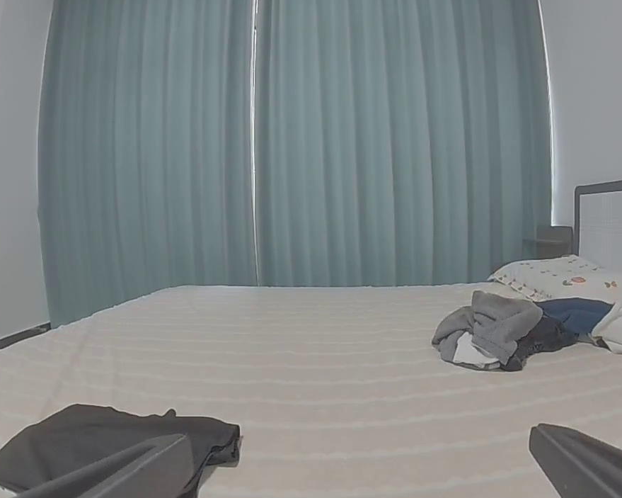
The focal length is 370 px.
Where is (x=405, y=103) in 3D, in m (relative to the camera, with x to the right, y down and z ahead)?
(0.506, -0.798, 1.882)

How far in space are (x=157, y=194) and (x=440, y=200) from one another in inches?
65.21

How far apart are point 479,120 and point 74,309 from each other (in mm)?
2859

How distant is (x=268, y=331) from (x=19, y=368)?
0.644 m

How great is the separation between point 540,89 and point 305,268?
170.5 centimetres

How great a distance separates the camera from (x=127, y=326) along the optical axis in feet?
3.557

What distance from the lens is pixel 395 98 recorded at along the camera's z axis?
188.8cm

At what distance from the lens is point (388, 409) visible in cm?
56.5

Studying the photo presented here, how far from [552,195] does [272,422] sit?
1973mm

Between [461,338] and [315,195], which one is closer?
[461,338]

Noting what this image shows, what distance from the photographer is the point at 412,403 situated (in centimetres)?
57.7

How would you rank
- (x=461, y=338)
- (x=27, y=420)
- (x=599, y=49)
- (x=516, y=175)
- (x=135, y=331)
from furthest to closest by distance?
(x=516, y=175) → (x=599, y=49) → (x=135, y=331) → (x=461, y=338) → (x=27, y=420)

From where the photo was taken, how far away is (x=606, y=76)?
1.201m

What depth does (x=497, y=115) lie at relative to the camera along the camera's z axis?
1.813 m

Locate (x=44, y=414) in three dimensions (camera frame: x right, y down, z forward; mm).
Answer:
(-462, 276, 525)

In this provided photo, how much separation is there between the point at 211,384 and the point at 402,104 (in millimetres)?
1736

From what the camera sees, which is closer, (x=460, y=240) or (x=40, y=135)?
(x=460, y=240)

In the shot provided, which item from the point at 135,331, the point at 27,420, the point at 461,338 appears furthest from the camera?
the point at 135,331

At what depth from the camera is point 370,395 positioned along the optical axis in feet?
2.028

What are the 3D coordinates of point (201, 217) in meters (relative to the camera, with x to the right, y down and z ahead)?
(-0.643, -0.181, 2.123)

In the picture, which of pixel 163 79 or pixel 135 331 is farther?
pixel 163 79

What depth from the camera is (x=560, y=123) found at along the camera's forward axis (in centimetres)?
165.7

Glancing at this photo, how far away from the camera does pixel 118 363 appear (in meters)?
0.779
